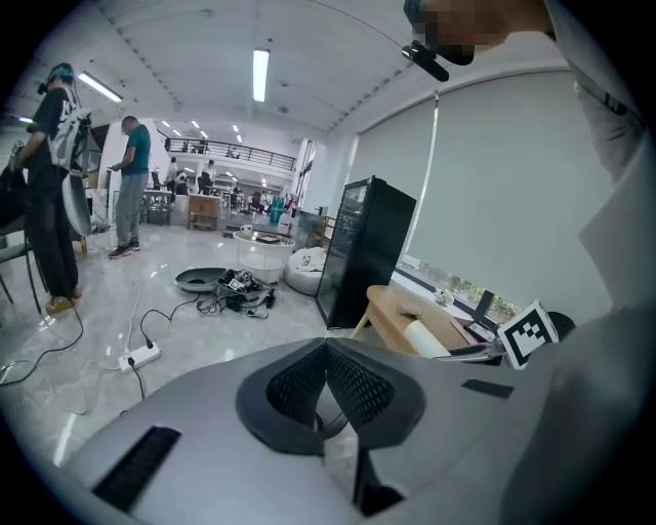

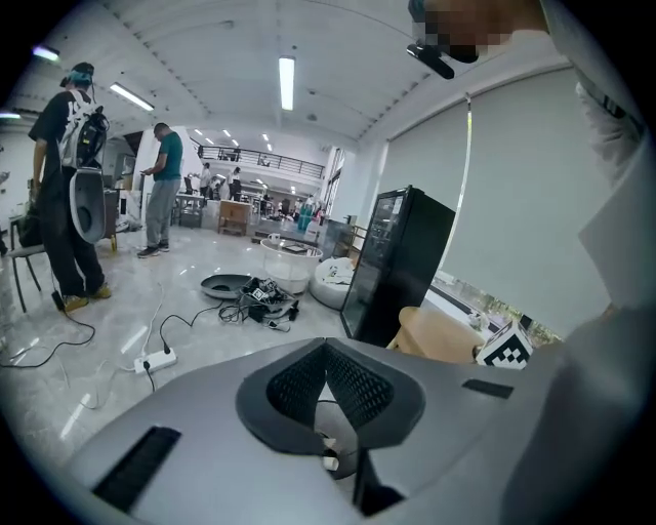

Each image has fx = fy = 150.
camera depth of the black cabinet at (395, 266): 0.81 m.
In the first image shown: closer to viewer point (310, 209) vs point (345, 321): Point (345, 321).
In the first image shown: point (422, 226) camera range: 1.31 m.
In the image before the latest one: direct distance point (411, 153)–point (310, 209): 2.81 m.
